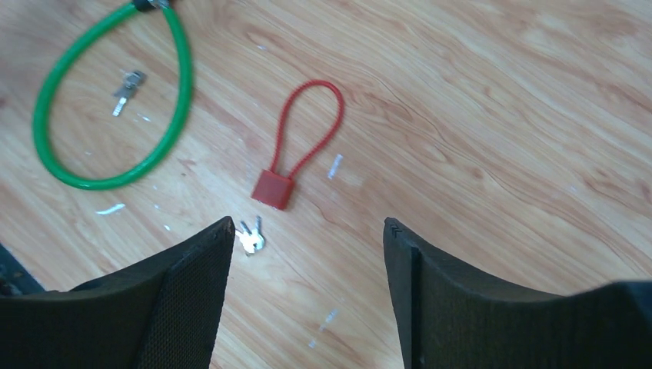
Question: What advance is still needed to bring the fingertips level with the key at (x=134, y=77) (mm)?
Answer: 250 mm.

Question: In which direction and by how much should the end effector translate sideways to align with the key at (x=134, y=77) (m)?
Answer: Left by 0.208 m.

